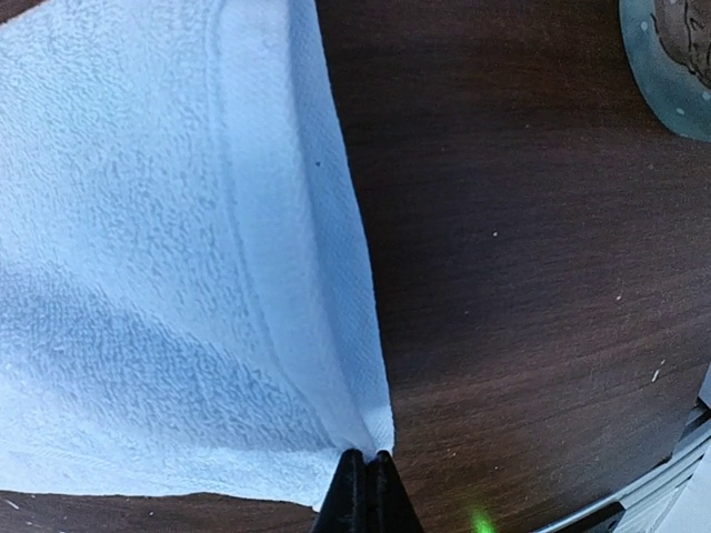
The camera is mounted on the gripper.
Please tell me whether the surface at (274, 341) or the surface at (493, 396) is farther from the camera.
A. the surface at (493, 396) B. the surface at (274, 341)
A.

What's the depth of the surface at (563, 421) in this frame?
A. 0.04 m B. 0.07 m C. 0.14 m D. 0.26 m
C.

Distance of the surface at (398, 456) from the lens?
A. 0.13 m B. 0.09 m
A.

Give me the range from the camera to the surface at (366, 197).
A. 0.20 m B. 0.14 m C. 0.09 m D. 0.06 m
C.

